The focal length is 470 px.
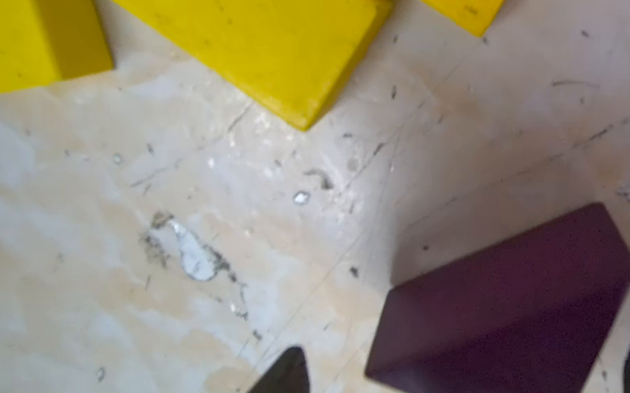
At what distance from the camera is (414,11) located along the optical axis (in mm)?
100

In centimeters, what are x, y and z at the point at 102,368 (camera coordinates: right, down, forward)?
(-5.3, 4.1, 15.8)

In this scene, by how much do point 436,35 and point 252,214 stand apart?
0.204ft

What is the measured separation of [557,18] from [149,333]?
0.427ft

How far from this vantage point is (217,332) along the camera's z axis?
14.4 centimetres

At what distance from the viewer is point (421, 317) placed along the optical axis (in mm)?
106

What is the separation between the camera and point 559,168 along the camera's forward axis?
0.101 metres

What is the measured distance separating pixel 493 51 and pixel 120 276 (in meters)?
0.110

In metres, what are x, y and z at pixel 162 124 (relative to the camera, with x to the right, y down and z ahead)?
(-0.035, -0.017, 0.128)

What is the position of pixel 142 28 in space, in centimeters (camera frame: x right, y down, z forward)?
(-3.8, -3.7, 12.1)

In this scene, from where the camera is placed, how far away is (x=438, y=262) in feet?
0.388

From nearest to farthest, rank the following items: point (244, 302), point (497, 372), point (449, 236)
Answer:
point (497, 372)
point (449, 236)
point (244, 302)

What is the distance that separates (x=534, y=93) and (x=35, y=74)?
10.7 cm

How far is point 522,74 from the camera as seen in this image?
97mm

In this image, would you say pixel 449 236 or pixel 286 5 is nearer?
pixel 286 5

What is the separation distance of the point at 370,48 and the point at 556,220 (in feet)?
0.192

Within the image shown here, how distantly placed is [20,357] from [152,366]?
0.036m

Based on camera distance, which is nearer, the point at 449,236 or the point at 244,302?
the point at 449,236

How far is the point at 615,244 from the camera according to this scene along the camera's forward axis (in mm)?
86

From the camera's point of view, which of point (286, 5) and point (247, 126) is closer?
point (286, 5)

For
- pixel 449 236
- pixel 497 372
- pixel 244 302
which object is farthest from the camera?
pixel 244 302

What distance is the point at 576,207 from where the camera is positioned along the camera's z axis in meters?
0.103

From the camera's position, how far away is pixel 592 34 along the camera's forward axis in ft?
0.292
